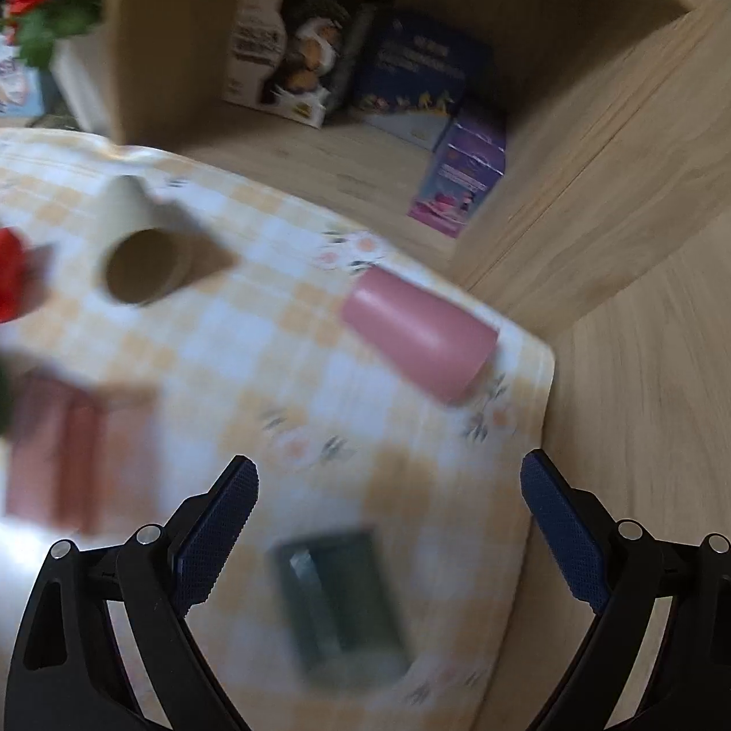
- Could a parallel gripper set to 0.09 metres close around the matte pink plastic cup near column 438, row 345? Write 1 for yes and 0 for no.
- 1
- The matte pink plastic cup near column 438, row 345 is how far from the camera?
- Roughly 24 centimetres from the viewpoint.
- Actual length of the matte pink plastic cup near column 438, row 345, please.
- around 11 centimetres
